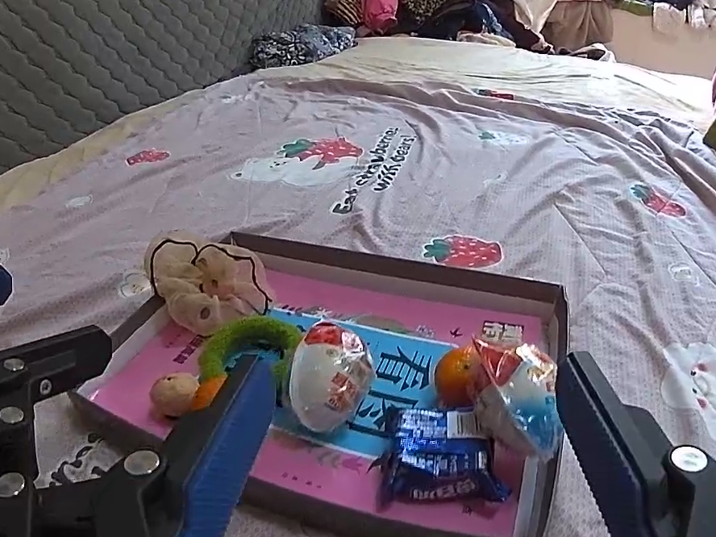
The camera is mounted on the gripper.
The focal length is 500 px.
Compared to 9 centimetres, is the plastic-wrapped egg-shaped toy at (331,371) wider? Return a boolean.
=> false
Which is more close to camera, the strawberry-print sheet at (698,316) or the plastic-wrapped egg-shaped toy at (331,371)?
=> The plastic-wrapped egg-shaped toy is closer to the camera.
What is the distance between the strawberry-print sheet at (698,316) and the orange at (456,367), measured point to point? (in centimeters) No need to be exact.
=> About 24 centimetres, straight-line.
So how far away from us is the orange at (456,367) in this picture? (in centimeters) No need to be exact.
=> The orange at (456,367) sits about 29 centimetres away.
